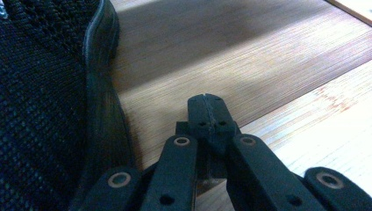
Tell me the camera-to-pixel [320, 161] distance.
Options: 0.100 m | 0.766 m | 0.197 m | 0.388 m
0.100 m

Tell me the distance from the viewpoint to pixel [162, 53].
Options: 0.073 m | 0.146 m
0.146 m

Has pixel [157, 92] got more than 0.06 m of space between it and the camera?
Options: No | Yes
Yes

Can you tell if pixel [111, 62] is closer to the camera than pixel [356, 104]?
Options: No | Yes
No

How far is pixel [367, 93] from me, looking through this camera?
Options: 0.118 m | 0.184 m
0.118 m

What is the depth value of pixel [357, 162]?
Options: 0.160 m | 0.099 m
0.099 m

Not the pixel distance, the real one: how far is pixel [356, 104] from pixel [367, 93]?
0.012 m

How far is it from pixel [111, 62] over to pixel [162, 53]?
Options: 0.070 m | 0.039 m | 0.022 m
0.039 m

